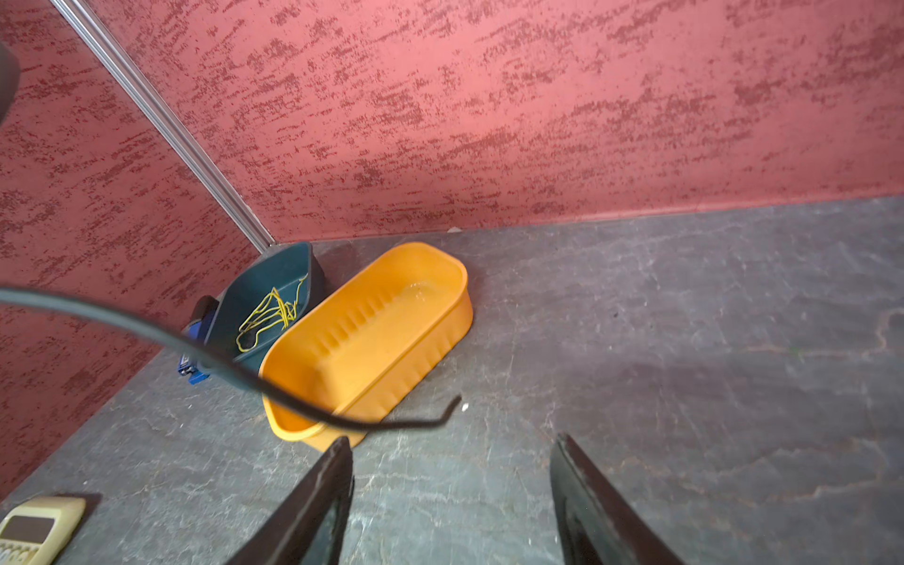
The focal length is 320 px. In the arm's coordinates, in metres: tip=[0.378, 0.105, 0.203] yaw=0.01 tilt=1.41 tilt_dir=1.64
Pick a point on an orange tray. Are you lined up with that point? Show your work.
Orange tray: at (436, 351)
Spot straight below the gripper: below the picture
Error right in the picture ≈ -0.066 m
Error up in the picture ≈ 0.185 m
Picture right, in the arm's axes = (cos(yaw), sin(yaw)) = (cos(0.01), sin(0.01)) = (1.000, 0.010)
Picture up, in the arm's axes = (-sin(yaw), cos(yaw)) = (-0.010, 1.000)
Move = error right × picture right + error up × picture up = -0.066 × (1.000, 0.010) + 0.185 × (-0.010, 1.000) = (-0.068, 0.184) m
Target = tip + move = (0.378, 0.105) + (-0.068, 0.184) = (0.310, 0.289) m
Length of the move = √((-0.068)² + 0.184²) = 0.196 m
Lined up (within 0.02 m)? 0.196 ≥ 0.02, so no
